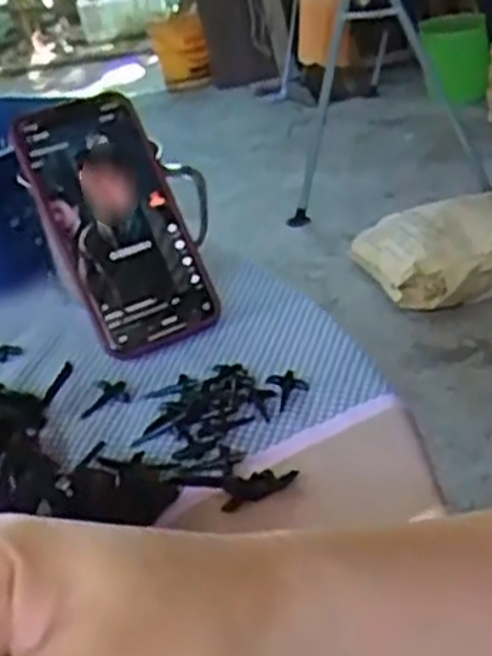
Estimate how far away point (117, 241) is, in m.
0.53
